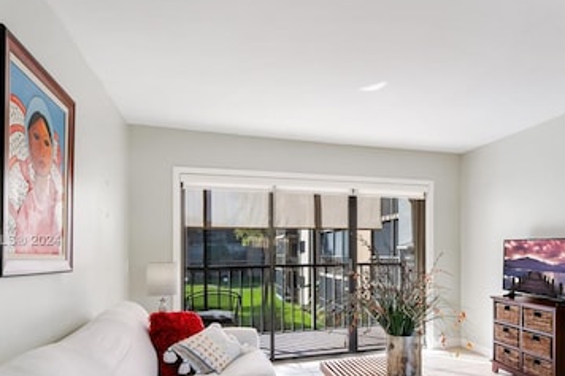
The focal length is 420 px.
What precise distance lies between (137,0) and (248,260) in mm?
2938

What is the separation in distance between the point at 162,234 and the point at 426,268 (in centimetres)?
293

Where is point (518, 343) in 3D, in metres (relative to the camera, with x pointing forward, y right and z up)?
(3.32, 2.11, -1.39)

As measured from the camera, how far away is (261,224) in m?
4.68

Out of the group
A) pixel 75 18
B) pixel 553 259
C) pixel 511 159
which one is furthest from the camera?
pixel 511 159

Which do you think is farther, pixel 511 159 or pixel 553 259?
pixel 511 159

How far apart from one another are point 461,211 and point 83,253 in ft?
13.1

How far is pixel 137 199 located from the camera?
4.37m

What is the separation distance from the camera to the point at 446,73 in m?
2.78

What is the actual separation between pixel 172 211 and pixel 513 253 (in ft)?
11.0

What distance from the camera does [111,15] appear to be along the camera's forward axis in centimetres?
246

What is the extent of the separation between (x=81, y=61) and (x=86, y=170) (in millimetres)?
654

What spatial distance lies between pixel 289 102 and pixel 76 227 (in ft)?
5.71

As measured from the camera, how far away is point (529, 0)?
6.38 feet

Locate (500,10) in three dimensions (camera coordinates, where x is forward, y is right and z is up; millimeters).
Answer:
(2042, 1091, 880)

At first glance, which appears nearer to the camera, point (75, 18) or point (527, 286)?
point (75, 18)

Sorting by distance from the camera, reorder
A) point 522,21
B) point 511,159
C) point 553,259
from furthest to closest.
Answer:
point 511,159 > point 553,259 > point 522,21

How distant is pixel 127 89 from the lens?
138 inches

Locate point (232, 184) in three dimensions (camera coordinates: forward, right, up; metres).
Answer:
(4.57, -0.47, 0.01)

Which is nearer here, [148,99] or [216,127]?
[148,99]

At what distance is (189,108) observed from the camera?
3864 mm

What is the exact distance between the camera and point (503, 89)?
9.80 ft

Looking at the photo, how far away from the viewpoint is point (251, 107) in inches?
145
